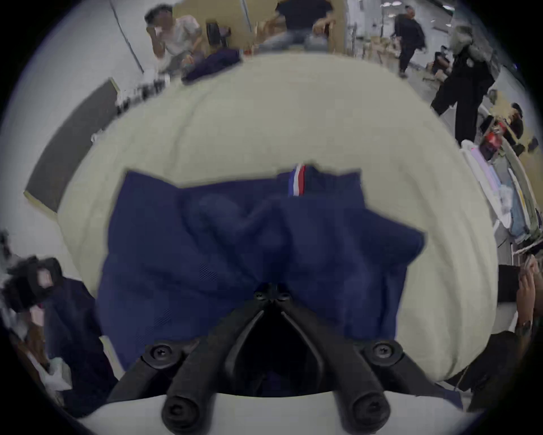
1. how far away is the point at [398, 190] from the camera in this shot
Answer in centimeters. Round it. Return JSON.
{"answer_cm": 15}
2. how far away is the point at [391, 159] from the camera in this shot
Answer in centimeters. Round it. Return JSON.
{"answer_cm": 17}
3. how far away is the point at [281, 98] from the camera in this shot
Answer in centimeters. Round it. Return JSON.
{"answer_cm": 26}
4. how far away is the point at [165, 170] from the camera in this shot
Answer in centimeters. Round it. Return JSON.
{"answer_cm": 21}
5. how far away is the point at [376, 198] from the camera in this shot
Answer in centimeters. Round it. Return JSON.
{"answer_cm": 15}
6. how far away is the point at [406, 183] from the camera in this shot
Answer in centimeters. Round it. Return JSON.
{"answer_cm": 15}
